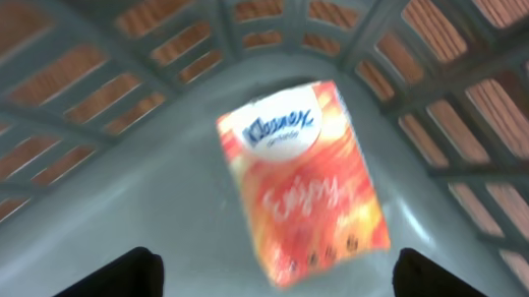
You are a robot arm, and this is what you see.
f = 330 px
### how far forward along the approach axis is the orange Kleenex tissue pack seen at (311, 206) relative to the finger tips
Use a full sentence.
Projected onto the approach axis, the distance from the fingertips to the orange Kleenex tissue pack seen at (311, 206) comes to 39 mm.

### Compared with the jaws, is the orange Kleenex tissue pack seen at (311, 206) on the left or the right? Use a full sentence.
In this image, the orange Kleenex tissue pack seen at (311, 206) sits on the gripper's right.

